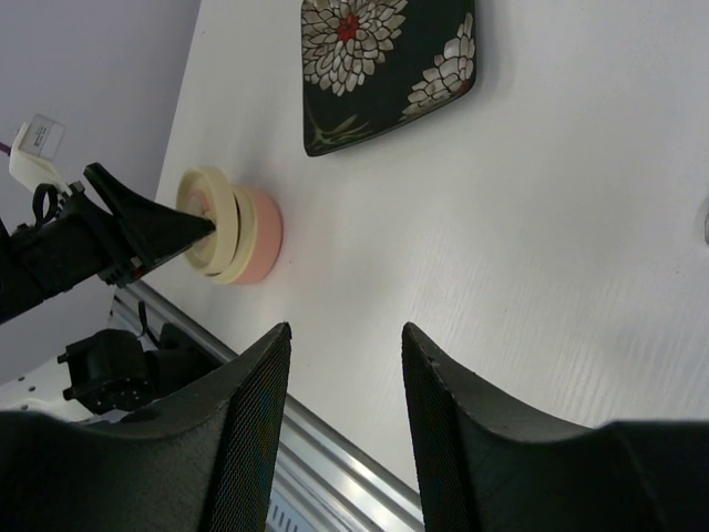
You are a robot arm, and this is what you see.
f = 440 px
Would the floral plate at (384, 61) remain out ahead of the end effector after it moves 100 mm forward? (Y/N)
Y

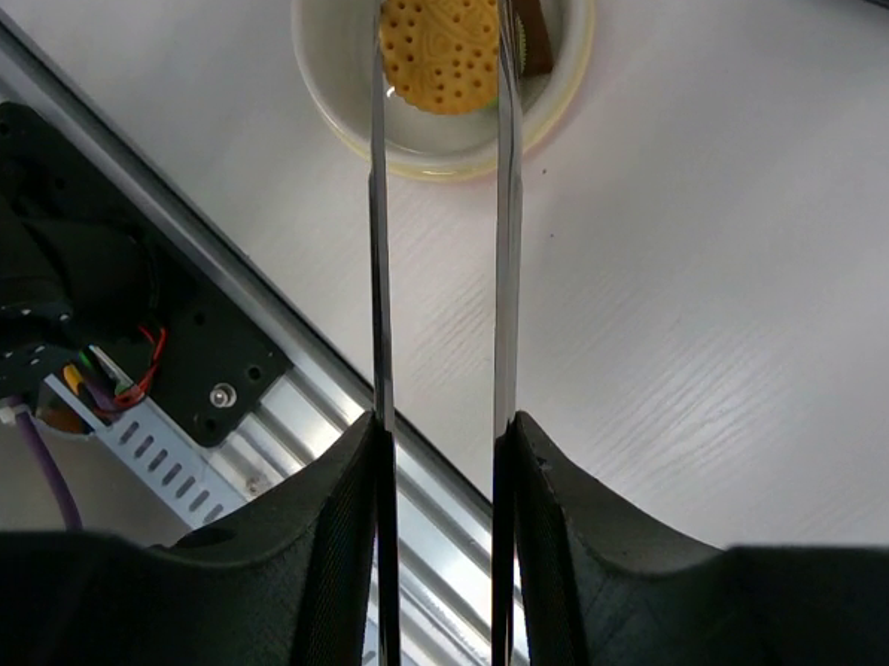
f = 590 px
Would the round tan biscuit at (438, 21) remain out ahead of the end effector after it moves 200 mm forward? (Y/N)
N

